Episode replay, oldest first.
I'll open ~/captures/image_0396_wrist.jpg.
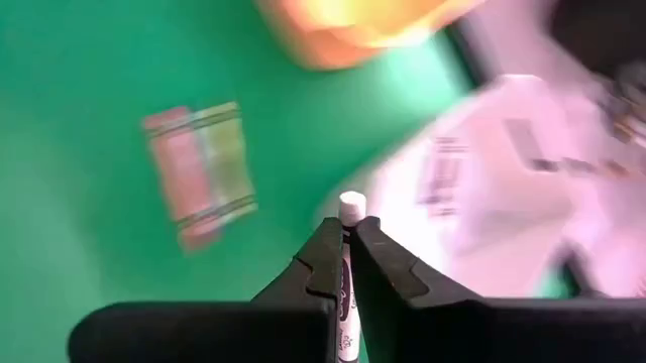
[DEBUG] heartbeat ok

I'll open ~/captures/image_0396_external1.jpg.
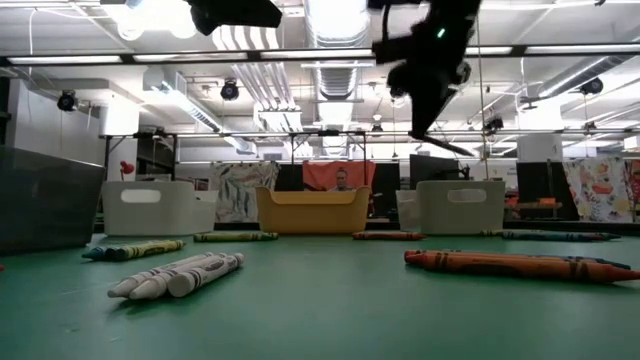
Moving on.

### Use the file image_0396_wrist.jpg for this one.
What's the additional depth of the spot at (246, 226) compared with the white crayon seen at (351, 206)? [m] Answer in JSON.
{"answer_m": 0.137}

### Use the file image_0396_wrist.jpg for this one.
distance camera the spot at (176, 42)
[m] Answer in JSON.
{"answer_m": 0.229}

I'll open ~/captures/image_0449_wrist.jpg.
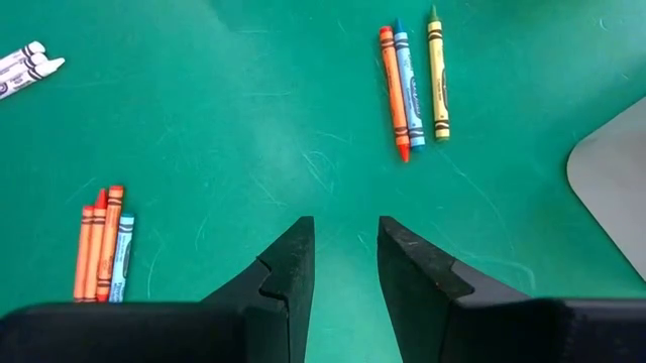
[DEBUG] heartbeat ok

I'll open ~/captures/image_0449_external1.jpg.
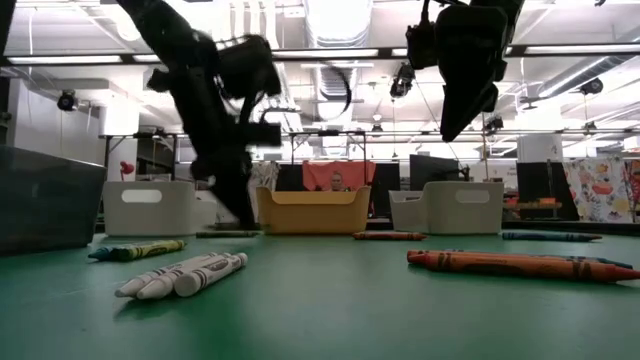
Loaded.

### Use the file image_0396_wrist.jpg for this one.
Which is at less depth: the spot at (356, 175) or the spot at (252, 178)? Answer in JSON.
{"answer": "spot at (252, 178)"}

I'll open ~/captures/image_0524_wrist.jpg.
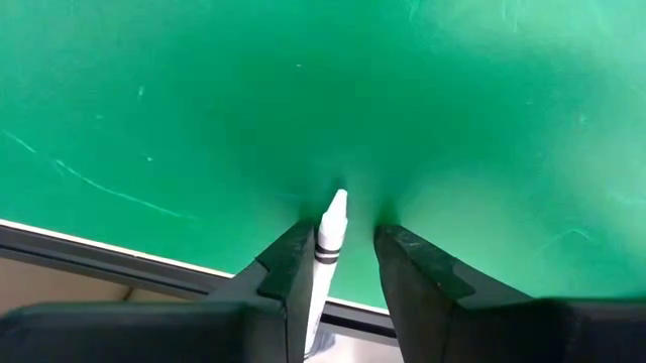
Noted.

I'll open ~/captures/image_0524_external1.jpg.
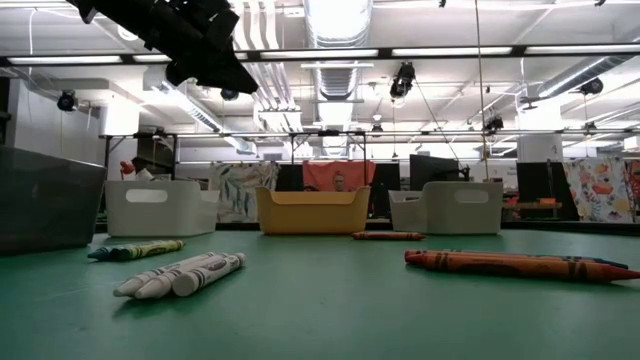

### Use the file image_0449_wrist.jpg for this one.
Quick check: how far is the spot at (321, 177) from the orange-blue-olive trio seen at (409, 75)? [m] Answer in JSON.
{"answer_m": 0.091}

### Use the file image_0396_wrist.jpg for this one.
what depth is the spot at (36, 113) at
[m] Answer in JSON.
{"answer_m": 0.192}

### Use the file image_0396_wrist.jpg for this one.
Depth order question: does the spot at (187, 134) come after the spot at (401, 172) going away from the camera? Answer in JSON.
{"answer": false}

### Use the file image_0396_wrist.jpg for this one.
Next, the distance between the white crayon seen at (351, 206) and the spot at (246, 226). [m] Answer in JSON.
{"answer_m": 0.152}

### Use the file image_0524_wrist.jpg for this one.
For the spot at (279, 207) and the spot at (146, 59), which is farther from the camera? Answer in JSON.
{"answer": "spot at (279, 207)"}

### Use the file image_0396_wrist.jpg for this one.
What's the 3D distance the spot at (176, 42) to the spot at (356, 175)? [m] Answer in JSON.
{"answer_m": 0.169}

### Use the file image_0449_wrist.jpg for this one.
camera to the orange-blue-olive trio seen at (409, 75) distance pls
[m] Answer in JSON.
{"answer_m": 0.218}

